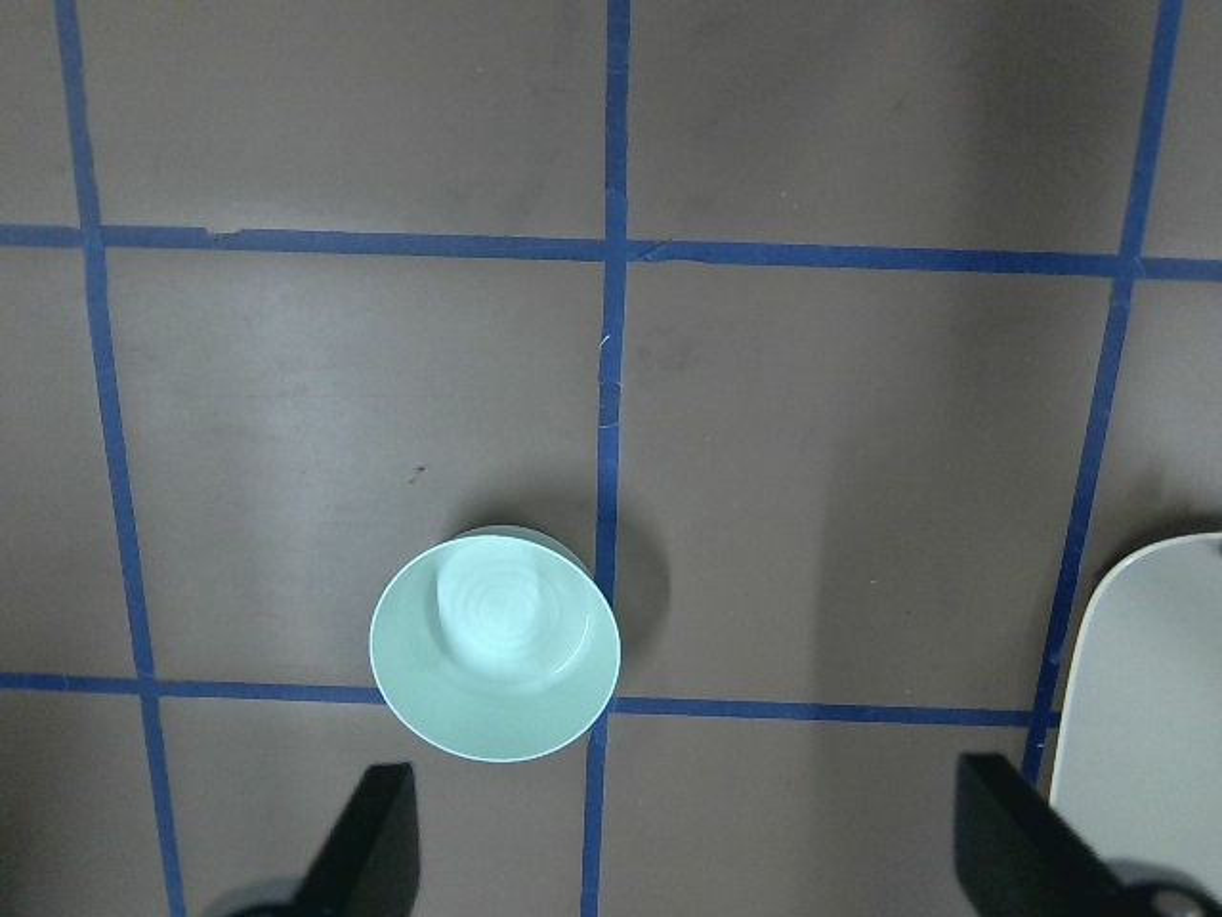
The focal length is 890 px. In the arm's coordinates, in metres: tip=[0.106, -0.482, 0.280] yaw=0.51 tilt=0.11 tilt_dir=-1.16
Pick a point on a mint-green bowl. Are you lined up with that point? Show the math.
Mint-green bowl: at (493, 635)
Going straight down, the gripper lands at: (649, 450)
Error right in the picture ≈ -0.084 m
Error up in the picture ≈ -0.101 m
Picture right, in the arm's axes = (cos(yaw), sin(yaw)) = (cos(0.51), sin(0.51)) = (0.873, 0.488)
Picture up, in the arm's axes = (-sin(yaw), cos(yaw)) = (-0.488, 0.873)
Move = error right × picture right + error up × picture up = -0.084 × (0.873, 0.488) + (-0.101) × (-0.488, 0.873) = (-0.024, -0.129) m
New position = tip + move = (0.106, -0.482) + (-0.024, -0.129) = (0.082, -0.611) m
Length of the move = √((-0.024)² + (-0.129)²) = 0.131 m
Lined up (within 0.02 m)? 0.131 ≥ 0.02, so no
